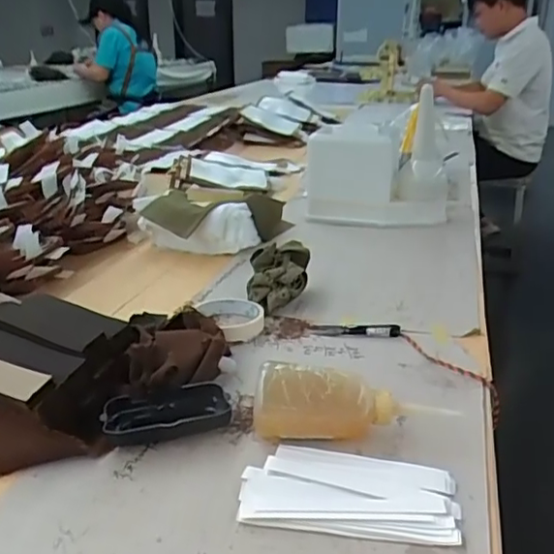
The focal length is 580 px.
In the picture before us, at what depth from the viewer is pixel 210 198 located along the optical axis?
939mm

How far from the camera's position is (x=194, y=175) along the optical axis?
122.0 cm

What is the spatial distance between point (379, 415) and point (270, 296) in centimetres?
26.5

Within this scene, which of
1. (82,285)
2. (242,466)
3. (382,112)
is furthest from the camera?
(382,112)

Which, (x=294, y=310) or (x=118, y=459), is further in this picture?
(x=294, y=310)

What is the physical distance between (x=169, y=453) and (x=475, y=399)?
29.0 centimetres

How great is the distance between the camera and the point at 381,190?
3.977 feet

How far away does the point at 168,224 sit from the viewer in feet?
2.964

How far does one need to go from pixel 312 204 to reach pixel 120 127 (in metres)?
1.093

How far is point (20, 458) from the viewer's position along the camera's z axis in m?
0.480

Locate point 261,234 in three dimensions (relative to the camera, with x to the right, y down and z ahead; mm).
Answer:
(-27, -71, 980)

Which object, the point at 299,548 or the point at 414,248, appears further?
the point at 414,248

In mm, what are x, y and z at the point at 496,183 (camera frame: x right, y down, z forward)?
(1020, -435, 2706)

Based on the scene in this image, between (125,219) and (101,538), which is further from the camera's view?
(125,219)

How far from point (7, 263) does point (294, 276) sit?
14.53 inches

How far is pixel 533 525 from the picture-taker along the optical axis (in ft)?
6.189

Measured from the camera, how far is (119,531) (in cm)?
42.5

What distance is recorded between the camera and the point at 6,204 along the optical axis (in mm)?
802

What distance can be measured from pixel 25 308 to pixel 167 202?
0.360m

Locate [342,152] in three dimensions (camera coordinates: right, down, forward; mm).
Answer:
(118, -225, 1051)

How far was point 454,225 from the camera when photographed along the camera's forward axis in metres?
1.080

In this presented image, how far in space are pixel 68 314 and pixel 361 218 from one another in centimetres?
58.0

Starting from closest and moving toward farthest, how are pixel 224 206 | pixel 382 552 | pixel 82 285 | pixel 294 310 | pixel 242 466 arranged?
pixel 382 552 → pixel 242 466 → pixel 294 310 → pixel 82 285 → pixel 224 206
